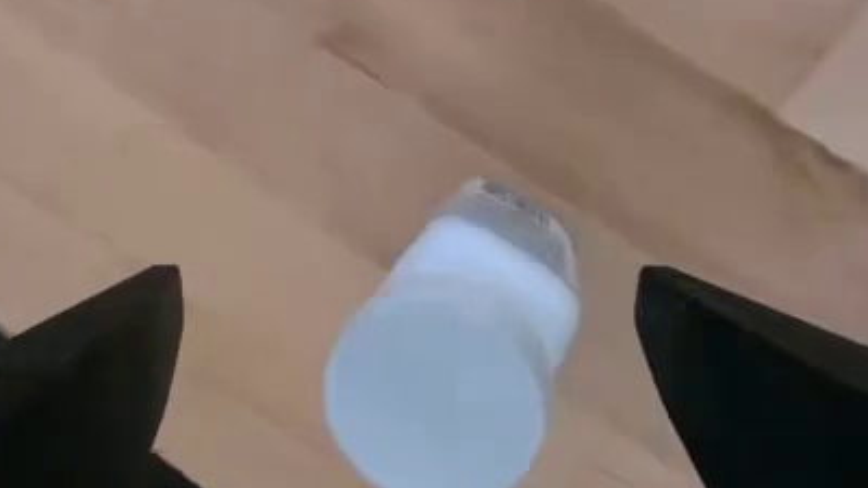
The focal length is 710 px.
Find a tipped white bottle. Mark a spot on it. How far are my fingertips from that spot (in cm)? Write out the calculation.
Where the fingertips would meet: pixel (419, 291), depth ≈ 10.9 cm
Tipped white bottle: pixel (448, 350), depth ≈ 11.8 cm
Ahead = object depth - fingertip depth = 11.8 - 10.9 = 0.9 cm
Right of the fingertips ≈ 0.6 cm
Down from the fingertips ≈ 1.1 cm
Straight-line distance = √(ahead² + right² + down²) = √(0.9² + 0.6² + 1.1²) = 1.5 cm
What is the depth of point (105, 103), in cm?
22.7
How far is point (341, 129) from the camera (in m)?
0.205
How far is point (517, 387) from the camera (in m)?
0.115
